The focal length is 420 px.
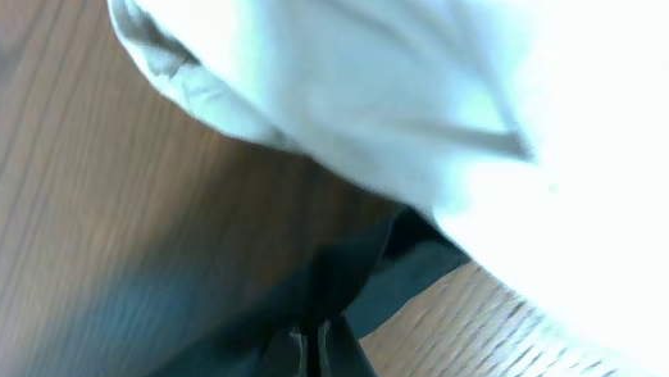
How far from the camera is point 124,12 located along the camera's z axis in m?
0.170

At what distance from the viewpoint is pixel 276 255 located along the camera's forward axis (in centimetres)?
19.5

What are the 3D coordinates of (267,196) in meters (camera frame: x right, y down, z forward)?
(-0.031, 0.004, 0.191)

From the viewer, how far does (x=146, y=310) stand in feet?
0.798

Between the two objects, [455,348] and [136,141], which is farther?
[136,141]

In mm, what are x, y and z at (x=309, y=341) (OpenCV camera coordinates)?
(-5, 28, 77)

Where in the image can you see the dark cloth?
(237, 368)

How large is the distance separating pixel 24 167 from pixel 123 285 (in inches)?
4.41

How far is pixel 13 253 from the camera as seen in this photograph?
0.297m

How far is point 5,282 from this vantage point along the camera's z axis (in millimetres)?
311

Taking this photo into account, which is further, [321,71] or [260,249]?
[260,249]

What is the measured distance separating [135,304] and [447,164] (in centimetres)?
21.4

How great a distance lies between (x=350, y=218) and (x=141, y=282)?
0.472 feet

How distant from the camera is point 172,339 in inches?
9.39

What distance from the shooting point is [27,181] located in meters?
0.271

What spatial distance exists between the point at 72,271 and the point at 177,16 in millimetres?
210

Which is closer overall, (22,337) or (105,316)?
(105,316)

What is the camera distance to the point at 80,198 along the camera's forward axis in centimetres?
25.0
